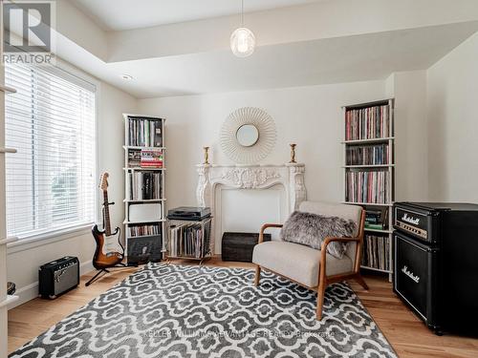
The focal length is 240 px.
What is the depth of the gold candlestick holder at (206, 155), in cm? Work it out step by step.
Edge pixels: (206, 146), (206, 164)
Actual span ≈ 25.5 cm
Apparent span = 164 - 146 = 18 px
Depth = focal length × actual span / apparent span = 240 × 25.5 / 18 = 340.0 cm
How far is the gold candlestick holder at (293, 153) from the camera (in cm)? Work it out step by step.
Edge pixels: (293, 143), (292, 163)
Actual span ≈ 26.4 cm
Apparent span = √((293 - 292)² + (163 - 143)²) = 20 px
Depth = focal length × actual span / apparent span = 240 × 26.4 / 20 = 316.8 cm
